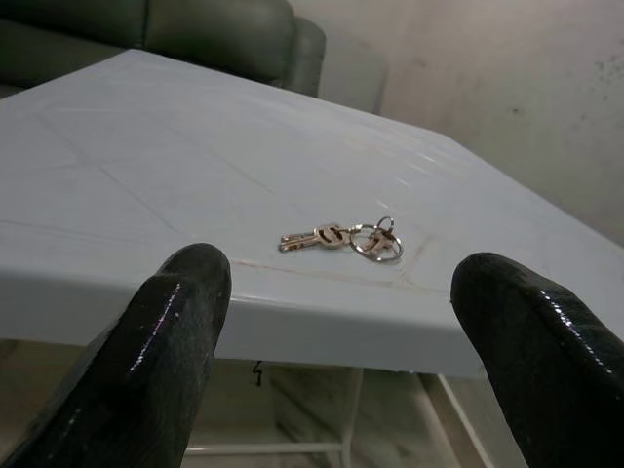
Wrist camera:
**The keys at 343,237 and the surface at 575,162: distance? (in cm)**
84.8 centimetres

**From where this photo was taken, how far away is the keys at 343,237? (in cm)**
29.1 centimetres

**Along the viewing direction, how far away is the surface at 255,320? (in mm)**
204 millimetres

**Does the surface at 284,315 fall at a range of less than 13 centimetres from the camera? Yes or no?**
no

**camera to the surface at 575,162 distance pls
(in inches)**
35.3 inches

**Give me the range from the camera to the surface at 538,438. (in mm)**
70 millimetres

